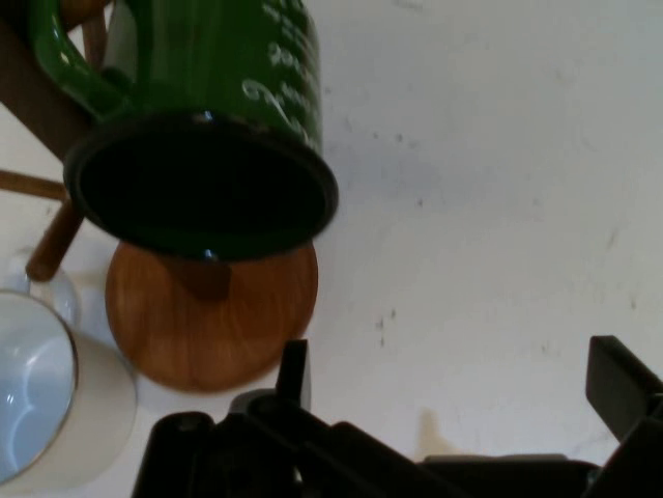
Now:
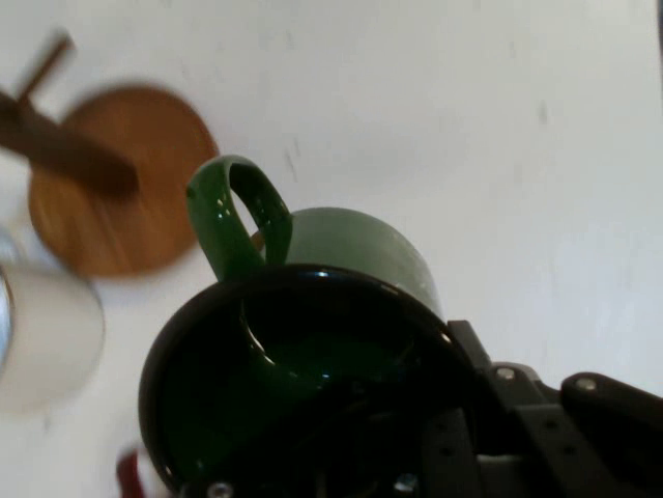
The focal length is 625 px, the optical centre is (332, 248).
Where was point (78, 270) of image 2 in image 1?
[134, 356]
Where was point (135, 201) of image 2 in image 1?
[218, 311]
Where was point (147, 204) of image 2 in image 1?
[229, 319]
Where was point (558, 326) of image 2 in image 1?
out of view
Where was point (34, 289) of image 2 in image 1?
[95, 377]
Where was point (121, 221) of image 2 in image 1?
[197, 325]
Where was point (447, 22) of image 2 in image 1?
[579, 260]
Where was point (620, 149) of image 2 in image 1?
out of view
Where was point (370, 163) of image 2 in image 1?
[463, 366]
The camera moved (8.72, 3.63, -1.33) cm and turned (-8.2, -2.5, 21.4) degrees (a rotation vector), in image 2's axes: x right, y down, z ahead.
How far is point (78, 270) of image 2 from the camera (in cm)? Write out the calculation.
In image 1: (134, 356)
Lens distortion: small
With the camera's turn undone = (134, 356) rotated by (8.2, 2.5, -21.4) degrees = (202, 324)
Disparity in x = 202 − 78 = 124 px
Pixels from centre = 202 − 332 = -130 px
Depth = (focal length × move right − pixels from centre × move ahead) ÷ disparity = (625 × 8.72 − (-130) × (-1.33)) ÷ 124 = (5450 − 172.9) ÷ 124 = 5277.1 ÷ 124 = 42.6 cm
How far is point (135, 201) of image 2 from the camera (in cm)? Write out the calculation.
In image 1: (218, 311)
Lens distortion: small
With the camera's turn undone = (218, 311) rotated by (8.2, 2.5, -21.4) degrees = (260, 255)
Disparity in x = 260 − 135 = 125 px
Pixels from centre = 260 − 332 = -72 px
Depth = (focal length × move right − pixels from centre × move ahead) ÷ disparity = (625 × 8.72 − (-72) × (-1.33)) ÷ 125 = (5450 − 95.76) ÷ 125 = 5354.24 ÷ 125 = 42.8 cm
